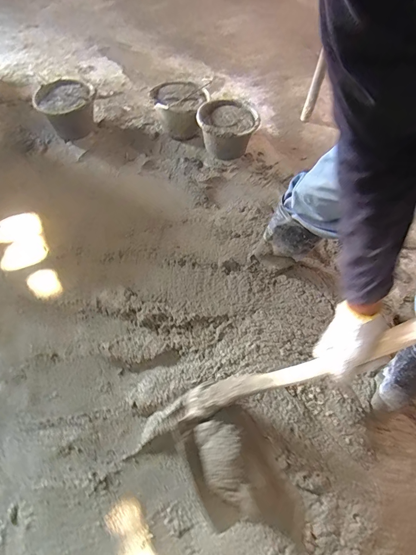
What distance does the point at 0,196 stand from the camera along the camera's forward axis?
127.8 cm

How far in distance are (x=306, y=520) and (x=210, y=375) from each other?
0.362 meters

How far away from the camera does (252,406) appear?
0.783 metres

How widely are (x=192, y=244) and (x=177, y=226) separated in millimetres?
143

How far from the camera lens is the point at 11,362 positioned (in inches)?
37.18

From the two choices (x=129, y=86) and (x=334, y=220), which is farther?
(x=129, y=86)

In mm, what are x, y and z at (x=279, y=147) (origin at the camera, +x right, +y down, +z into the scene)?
(318, -576, 1487)

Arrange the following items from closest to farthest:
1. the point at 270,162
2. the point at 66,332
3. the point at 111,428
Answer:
the point at 111,428 < the point at 66,332 < the point at 270,162

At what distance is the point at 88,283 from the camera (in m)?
1.073

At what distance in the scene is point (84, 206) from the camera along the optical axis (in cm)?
127.7

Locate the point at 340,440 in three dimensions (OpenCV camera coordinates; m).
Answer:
(0.302, 0.371, 0.764)

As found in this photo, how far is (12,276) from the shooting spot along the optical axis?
1088 millimetres

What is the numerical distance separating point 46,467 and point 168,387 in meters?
0.343

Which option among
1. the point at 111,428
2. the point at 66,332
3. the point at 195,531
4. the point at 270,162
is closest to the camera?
the point at 195,531

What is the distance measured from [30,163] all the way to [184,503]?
135.2 cm

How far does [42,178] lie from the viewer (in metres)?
1.324

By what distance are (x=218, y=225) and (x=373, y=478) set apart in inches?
30.97

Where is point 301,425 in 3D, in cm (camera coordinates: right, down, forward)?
(21.4, 33.9, 76.6)

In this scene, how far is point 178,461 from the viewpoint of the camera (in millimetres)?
827

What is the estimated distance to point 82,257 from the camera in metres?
1.125

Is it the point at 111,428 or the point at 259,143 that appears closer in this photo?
the point at 111,428

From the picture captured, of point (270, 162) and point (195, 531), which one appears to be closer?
point (195, 531)

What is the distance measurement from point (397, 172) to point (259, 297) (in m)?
0.597
